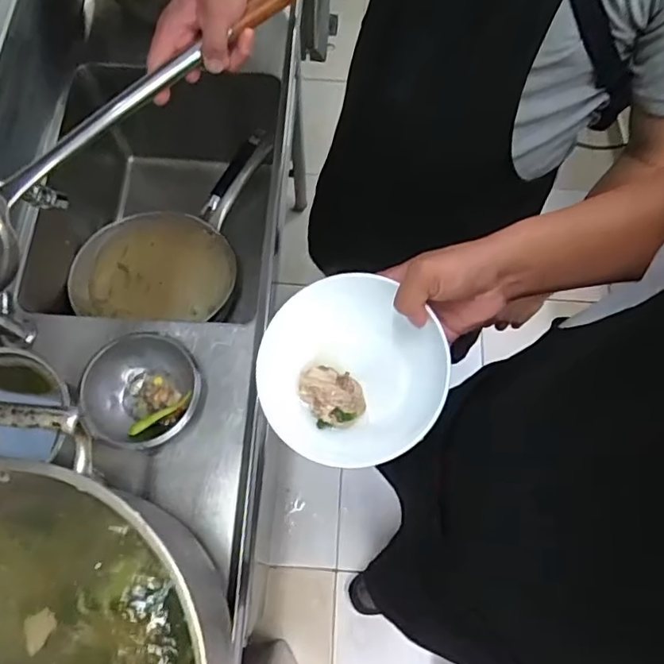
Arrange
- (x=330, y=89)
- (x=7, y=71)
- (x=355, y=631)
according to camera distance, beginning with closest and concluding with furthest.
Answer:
(x=7, y=71) < (x=355, y=631) < (x=330, y=89)

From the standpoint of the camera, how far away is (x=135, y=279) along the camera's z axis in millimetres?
1026

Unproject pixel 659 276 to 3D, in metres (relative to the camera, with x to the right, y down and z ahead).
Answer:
(0.194, -0.033, 0.328)

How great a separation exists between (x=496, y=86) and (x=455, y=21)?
0.437 feet

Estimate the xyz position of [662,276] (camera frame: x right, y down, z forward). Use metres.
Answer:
(0.194, -0.032, 0.326)

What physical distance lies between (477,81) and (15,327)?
720mm

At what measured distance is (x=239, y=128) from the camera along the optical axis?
44.63 inches

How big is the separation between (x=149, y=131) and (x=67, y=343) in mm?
530

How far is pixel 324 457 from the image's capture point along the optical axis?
47.1cm

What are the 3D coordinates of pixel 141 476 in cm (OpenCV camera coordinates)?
(-25.7, 19.6, 75.0)

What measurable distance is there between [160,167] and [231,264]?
35.3 cm

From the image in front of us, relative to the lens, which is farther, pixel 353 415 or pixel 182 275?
pixel 182 275

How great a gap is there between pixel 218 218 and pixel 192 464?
21.37 inches

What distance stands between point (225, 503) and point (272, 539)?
842 mm

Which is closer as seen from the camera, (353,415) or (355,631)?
(353,415)

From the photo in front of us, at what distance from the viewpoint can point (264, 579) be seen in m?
1.467

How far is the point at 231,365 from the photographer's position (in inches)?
31.09

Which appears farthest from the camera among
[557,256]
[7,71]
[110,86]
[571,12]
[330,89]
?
[330,89]

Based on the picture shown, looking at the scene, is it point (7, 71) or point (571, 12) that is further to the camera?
point (7, 71)

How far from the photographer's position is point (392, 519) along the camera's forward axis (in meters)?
1.597

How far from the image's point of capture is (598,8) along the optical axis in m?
0.542

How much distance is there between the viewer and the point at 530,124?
647 millimetres

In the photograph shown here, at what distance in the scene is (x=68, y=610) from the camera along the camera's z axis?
1.907 ft
